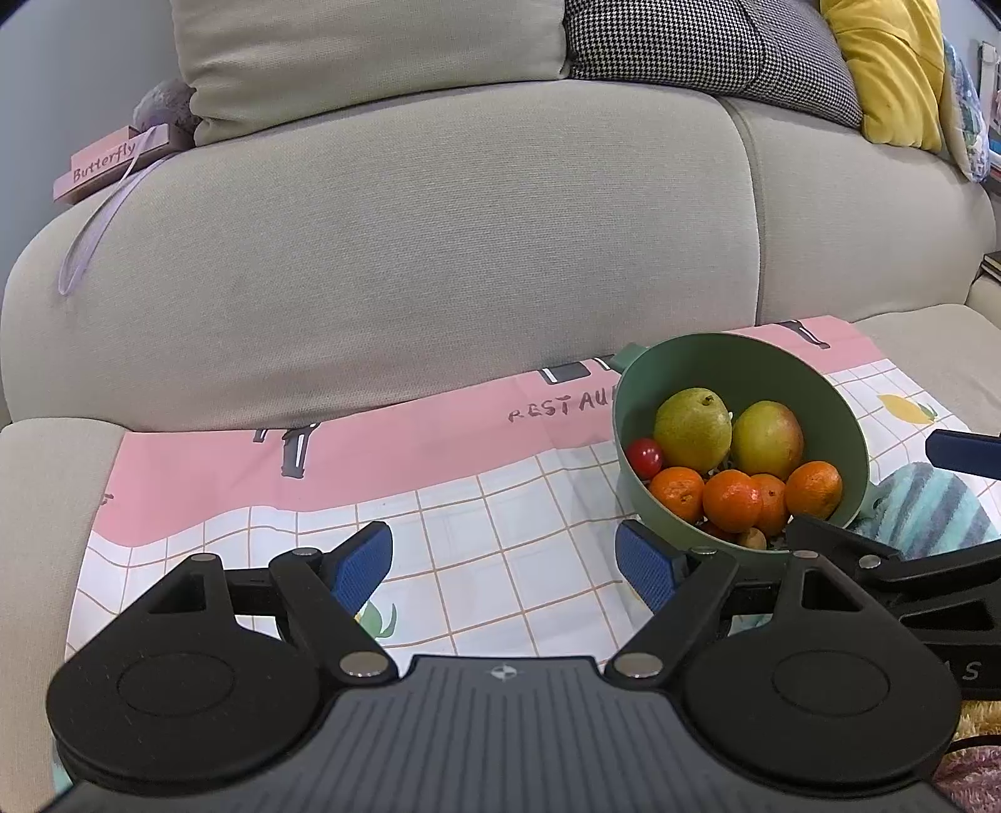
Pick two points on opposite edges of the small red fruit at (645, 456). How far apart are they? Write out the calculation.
Physical size: about 2.9 cm
Endpoints: (635, 440), (656, 474)
Apparent size = sqrt((656 - 635)^2 + (474 - 440)^2) = 40 px
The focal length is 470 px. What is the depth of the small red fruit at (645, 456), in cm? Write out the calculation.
Distance from the camera = focal length * physical size / apparent size = 470 * 2.9 / 40 = 34.1 cm
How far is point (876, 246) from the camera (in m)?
0.491
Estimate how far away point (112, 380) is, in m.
0.370
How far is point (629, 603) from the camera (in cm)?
27.5
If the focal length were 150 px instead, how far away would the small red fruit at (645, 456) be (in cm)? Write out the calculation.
Distance from the camera = focal length * physical size / apparent size = 150 * 2.9 / 40 = 10.9 cm
